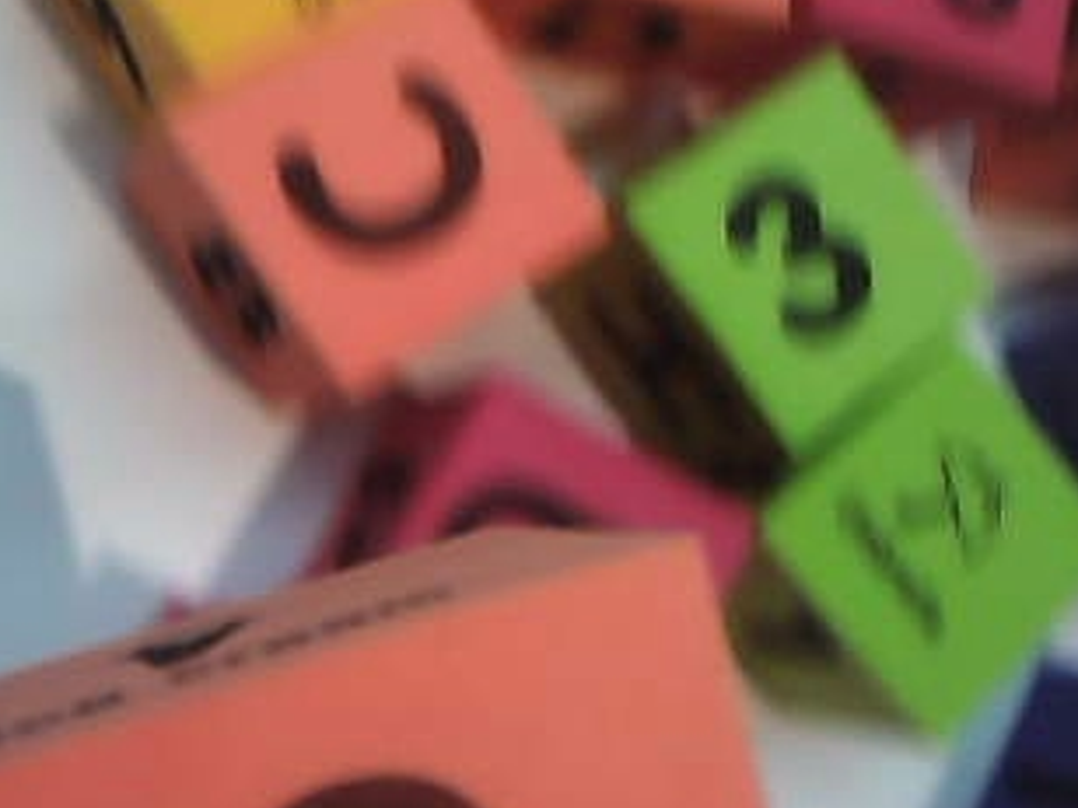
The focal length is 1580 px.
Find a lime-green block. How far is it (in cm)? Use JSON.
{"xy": [789, 222], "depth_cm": 25.5}
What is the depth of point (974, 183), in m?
0.328
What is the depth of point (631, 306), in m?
0.263
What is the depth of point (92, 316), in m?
0.263
